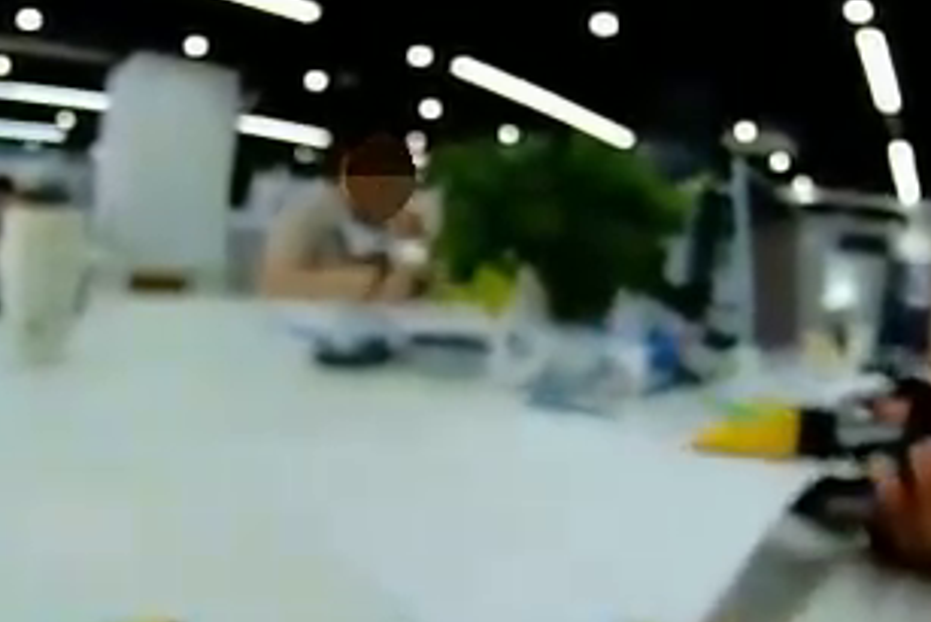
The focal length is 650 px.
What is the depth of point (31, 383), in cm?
42.8
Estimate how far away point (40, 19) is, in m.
4.418
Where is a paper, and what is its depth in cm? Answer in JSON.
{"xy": [535, 538], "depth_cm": 27.0}
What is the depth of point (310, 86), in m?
5.485
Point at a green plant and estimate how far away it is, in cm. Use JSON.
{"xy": [568, 207], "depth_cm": 62.0}
